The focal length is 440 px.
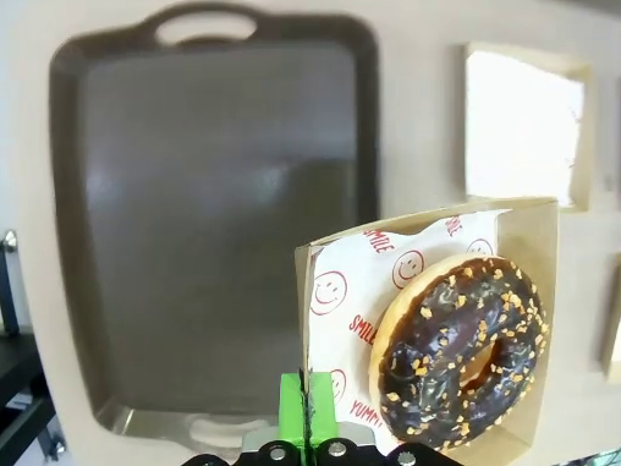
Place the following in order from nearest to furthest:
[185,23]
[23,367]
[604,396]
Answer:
[185,23], [604,396], [23,367]

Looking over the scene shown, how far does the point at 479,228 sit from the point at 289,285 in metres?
0.240

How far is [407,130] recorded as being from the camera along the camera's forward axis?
378mm

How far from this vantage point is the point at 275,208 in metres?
0.382

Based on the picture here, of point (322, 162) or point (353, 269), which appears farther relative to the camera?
point (322, 162)

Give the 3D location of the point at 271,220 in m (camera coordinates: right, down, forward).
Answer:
(-0.033, -0.011, 0.384)

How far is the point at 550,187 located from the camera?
38.7 cm

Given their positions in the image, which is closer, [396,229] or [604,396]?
[396,229]

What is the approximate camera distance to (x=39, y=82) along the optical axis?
350 mm

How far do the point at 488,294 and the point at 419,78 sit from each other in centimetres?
26.7

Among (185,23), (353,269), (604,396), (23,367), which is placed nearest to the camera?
(353,269)

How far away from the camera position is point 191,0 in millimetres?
347

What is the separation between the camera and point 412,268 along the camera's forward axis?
0.166 m

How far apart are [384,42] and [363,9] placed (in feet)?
0.116

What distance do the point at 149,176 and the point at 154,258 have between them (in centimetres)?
7.4

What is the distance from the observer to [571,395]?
43.9 cm

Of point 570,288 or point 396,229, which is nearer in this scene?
point 396,229

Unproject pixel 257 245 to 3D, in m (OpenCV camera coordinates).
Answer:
(-0.047, 0.010, 0.387)

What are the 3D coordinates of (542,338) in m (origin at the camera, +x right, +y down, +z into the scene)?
(0.103, 0.045, 0.174)

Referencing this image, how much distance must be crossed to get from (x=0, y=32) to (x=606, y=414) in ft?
5.818

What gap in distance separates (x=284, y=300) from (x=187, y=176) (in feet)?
0.459

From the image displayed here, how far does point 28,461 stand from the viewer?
1.401 meters

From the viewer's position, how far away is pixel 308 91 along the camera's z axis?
1.194 feet
